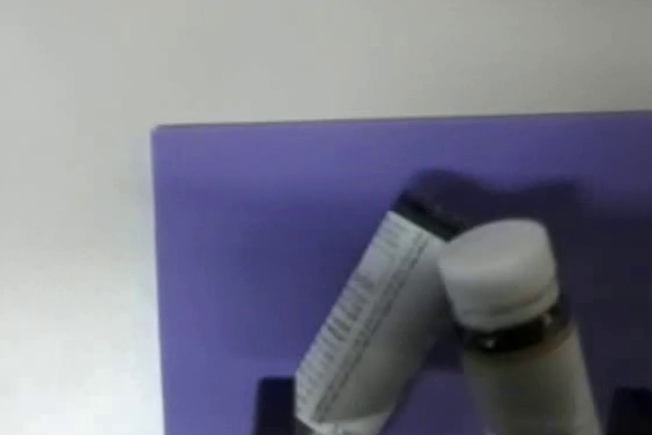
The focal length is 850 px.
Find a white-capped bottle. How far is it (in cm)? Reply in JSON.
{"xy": [510, 309], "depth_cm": 16.7}
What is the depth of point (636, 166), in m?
0.198
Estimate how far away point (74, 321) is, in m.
0.213
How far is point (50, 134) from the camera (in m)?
0.205
